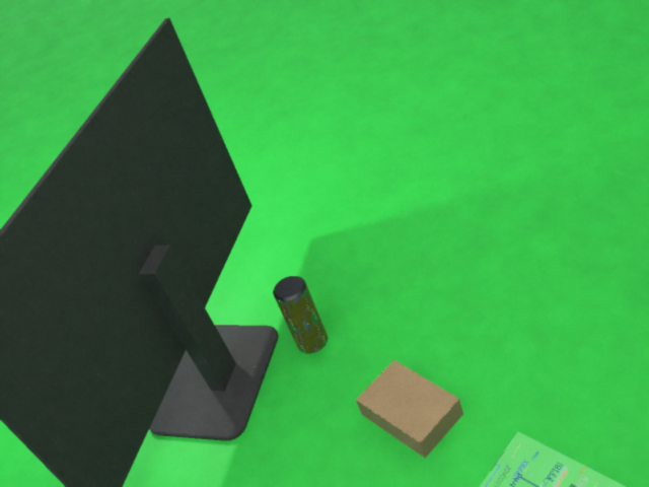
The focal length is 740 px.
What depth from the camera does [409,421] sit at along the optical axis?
101.1 cm

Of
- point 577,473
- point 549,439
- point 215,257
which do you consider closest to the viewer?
point 577,473

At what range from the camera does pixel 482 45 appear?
1.75 meters

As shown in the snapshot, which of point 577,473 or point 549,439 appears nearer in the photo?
point 577,473

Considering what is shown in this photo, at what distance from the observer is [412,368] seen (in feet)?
3.68

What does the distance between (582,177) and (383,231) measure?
36.8 centimetres

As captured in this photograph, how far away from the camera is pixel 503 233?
1279mm

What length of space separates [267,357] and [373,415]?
233 millimetres

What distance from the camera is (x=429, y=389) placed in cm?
104.0

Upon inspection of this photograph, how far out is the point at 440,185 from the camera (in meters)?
1.42

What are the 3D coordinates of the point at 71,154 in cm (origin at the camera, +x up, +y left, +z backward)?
(10.7, 30.4, -89.4)

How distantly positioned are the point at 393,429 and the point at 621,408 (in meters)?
0.30

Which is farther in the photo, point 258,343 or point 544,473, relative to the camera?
point 258,343

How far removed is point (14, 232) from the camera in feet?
2.64

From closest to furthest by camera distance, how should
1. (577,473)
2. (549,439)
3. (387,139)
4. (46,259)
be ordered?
1. (46,259)
2. (577,473)
3. (549,439)
4. (387,139)

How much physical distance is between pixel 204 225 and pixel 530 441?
22.94 inches

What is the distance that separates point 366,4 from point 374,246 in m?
1.00

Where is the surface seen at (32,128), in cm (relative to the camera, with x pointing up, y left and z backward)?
(32.3, 81.8, -208.5)

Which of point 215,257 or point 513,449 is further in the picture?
point 215,257

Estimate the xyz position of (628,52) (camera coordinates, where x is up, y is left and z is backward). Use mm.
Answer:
(404, -642, -1571)

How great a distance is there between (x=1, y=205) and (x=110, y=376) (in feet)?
3.42

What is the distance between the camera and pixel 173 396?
119.9cm

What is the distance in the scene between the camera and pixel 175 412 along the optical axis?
117.3 cm
